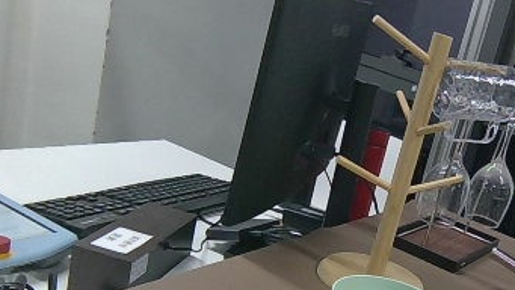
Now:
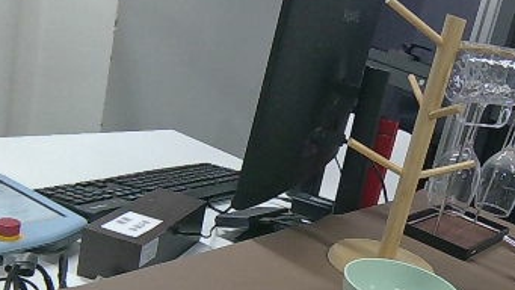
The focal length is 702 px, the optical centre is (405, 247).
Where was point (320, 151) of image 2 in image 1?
[311, 164]
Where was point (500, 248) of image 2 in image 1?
[489, 260]
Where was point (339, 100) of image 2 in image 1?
[329, 113]
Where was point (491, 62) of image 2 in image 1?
[477, 79]
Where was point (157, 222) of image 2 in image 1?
[147, 238]
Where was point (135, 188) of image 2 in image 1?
[125, 201]
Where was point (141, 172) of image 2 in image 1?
[132, 185]
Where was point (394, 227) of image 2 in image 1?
[383, 242]
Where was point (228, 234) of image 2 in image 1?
[219, 247]
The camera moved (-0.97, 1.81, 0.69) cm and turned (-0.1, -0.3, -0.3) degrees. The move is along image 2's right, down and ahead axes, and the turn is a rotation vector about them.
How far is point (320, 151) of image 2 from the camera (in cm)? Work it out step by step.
Same point in image 1: (311, 164)
Lens distortion: small
Corrected for the turn = (311, 164) rotated by (0.1, 0.3, 0.3) degrees = (315, 162)
Parallax in y = 162 - 151 = 11 px
Pixels from centre = 162 - 247 = -85 px
Depth = (focal length * move down - pixels from centre * move ahead) / parallax = (702 * 1.81 - (-85) * 0.69) / 11 = (1270.62 - (-58.65)) / 11 = 1329.27 / 11 = 120.8 cm
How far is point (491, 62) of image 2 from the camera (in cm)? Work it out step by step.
Same point in image 1: (477, 79)
Lens distortion: small
Corrected for the turn = (477, 79) rotated by (0.1, 0.3, 0.3) degrees = (482, 78)
Parallax in y = 78 - 62 = 16 px
Pixels from centre = 78 - 247 = -169 px
Depth = (focal length * move down - pixels from centre * move ahead) / parallax = (702 * 1.81 - (-169) * 0.69) / 16 = (1270.62 - (-116.61)) / 16 = 1387.23 / 16 = 86.7 cm
